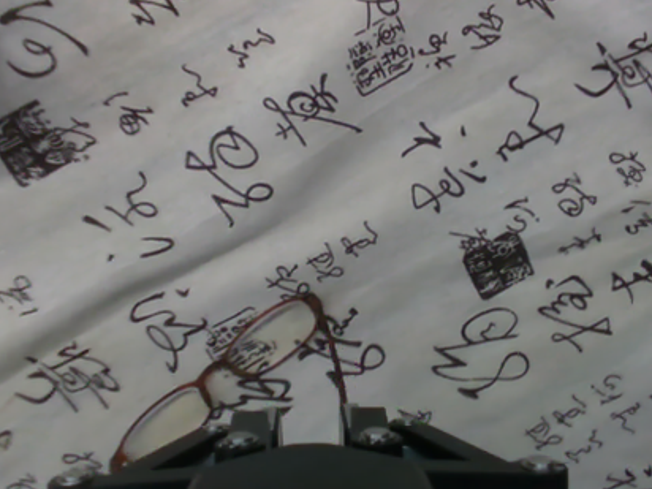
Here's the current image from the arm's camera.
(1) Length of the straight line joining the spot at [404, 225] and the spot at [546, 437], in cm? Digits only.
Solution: 14.4
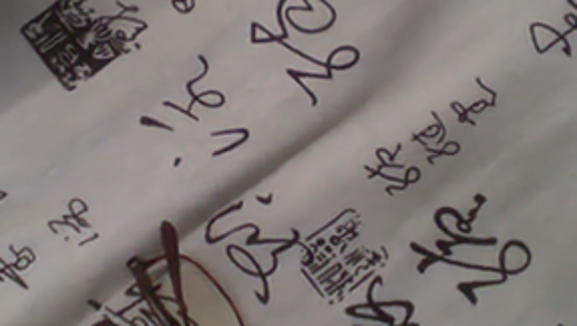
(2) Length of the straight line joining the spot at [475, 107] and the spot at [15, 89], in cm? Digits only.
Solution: 16.9
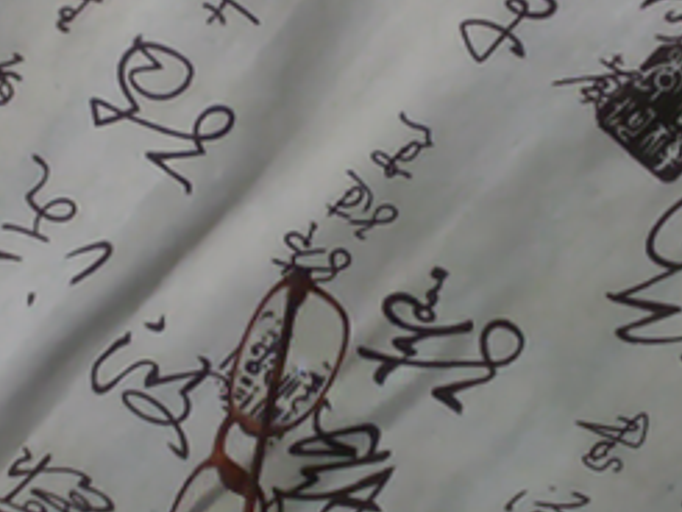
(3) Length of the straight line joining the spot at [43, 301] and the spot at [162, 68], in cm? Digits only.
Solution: 7.8
